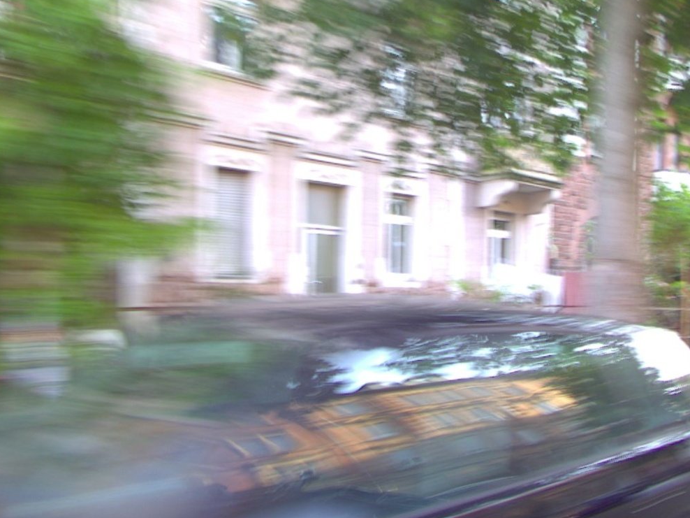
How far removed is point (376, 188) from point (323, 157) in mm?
1579

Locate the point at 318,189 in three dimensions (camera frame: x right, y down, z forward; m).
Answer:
(-0.56, -1.36, 14.25)

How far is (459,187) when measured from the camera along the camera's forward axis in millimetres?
16757

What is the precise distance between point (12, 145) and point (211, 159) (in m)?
7.72

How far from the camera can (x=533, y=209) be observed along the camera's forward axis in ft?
61.5

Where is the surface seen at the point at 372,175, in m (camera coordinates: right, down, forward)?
(0.58, -1.69, 14.90)

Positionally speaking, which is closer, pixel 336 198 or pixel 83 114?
pixel 83 114

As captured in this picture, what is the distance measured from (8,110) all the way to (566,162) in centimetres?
669

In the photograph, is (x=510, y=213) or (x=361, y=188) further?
(x=510, y=213)

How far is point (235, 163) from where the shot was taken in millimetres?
12691

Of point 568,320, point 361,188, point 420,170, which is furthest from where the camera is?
point 420,170

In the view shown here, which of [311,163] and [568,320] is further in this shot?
[311,163]

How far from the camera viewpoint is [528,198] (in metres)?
18.9

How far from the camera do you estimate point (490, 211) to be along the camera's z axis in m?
17.9

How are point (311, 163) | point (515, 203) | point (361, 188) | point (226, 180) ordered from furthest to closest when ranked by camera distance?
point (515, 203), point (361, 188), point (311, 163), point (226, 180)

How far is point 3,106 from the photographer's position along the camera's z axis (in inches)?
178

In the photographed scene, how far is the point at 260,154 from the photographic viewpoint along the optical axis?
512 inches

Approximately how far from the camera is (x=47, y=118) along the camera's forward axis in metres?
4.54

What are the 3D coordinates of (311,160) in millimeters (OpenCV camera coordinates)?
(-674, -1852, 13803)

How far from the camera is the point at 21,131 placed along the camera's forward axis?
4.62 metres

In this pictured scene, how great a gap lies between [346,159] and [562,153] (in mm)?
6071

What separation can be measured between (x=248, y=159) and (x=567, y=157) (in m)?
6.04

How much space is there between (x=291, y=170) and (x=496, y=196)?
6.09 meters
